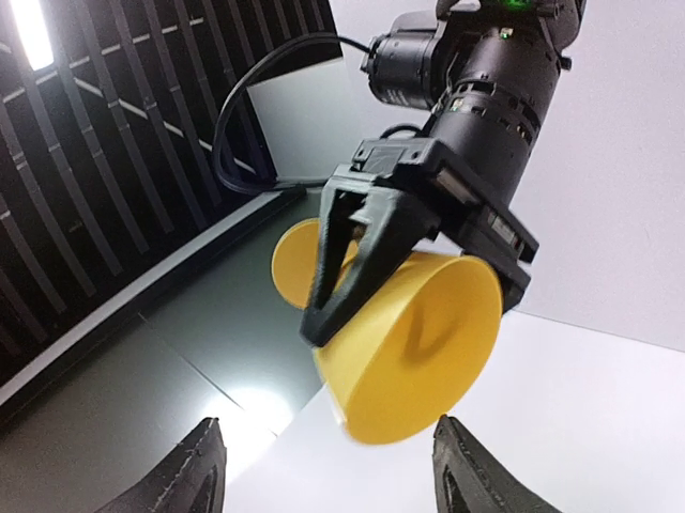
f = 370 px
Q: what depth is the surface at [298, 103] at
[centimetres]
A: I'd estimate 153.5 centimetres.
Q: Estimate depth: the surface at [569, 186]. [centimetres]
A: That's 52.9 centimetres.
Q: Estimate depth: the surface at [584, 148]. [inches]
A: 18.8 inches.
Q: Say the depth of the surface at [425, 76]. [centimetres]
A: Its depth is about 18.6 centimetres.
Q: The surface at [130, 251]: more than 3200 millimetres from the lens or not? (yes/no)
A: No.
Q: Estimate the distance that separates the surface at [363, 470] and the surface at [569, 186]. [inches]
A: 23.8 inches
